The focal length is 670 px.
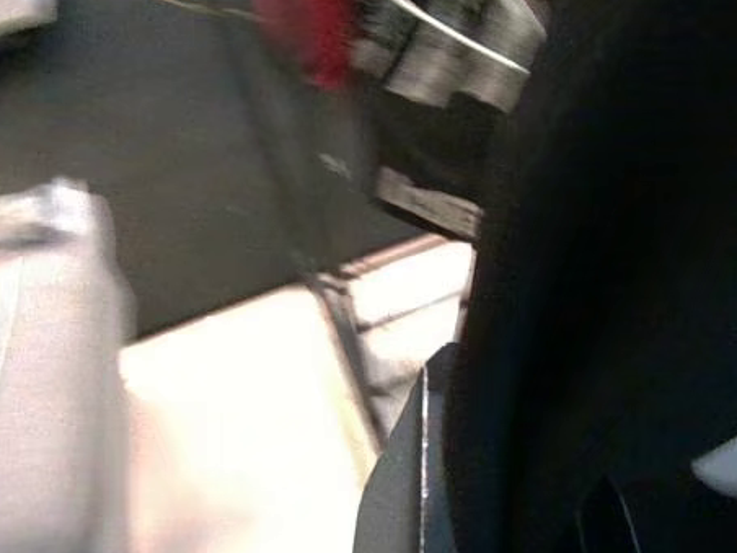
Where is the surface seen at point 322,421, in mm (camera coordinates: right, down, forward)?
(-70, 221, 1010)

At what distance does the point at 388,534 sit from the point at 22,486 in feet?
2.094

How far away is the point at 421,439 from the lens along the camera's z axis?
70mm

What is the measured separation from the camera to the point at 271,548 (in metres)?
0.888

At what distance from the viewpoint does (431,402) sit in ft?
0.240

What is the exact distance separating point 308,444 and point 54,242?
0.439 meters

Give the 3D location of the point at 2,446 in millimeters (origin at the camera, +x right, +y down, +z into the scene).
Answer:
(-336, 156, 633)

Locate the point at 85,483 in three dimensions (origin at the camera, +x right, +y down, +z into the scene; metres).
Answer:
(-0.254, 0.187, 0.613)

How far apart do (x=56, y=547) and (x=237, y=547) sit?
0.337 metres

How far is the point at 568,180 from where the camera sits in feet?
0.222

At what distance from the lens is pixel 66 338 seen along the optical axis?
73.0 cm

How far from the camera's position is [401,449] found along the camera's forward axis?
0.073 meters

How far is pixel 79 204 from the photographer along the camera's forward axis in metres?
0.876

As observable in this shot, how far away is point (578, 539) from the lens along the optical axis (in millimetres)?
64

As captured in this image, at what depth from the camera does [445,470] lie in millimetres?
68
